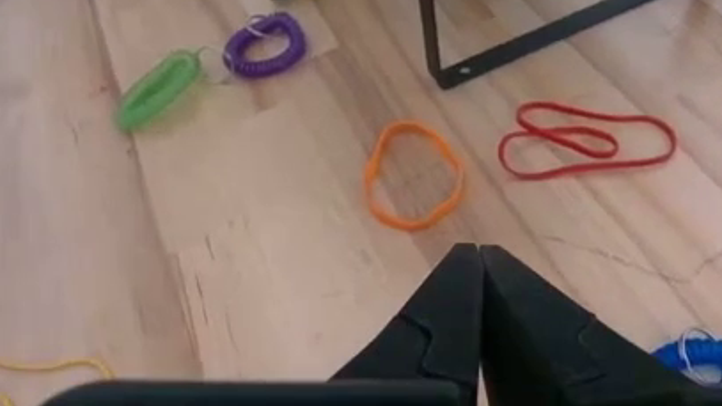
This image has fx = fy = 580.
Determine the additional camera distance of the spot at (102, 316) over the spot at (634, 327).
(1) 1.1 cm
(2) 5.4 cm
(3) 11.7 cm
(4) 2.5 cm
2
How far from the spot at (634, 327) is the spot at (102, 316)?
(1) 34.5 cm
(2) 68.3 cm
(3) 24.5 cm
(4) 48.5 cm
3
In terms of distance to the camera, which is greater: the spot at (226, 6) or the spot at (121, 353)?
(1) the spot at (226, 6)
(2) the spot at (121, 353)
1
